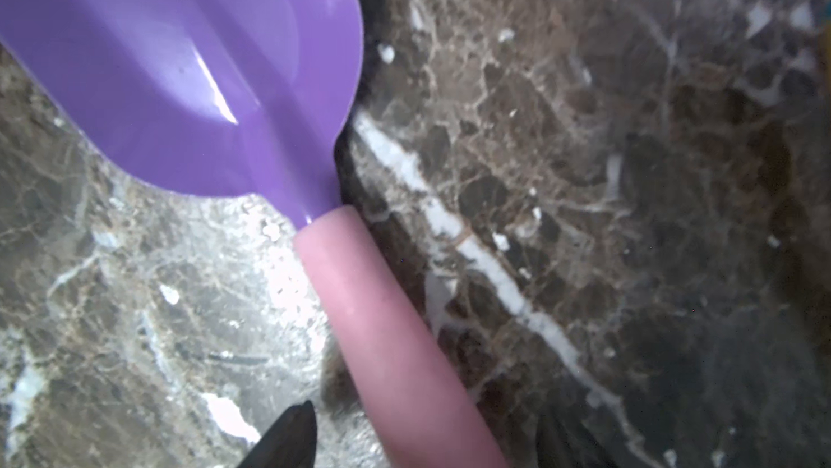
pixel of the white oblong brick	Not in this picture
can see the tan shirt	No
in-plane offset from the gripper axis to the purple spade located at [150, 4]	Left by 6.5 centimetres, then up by 8.7 centimetres
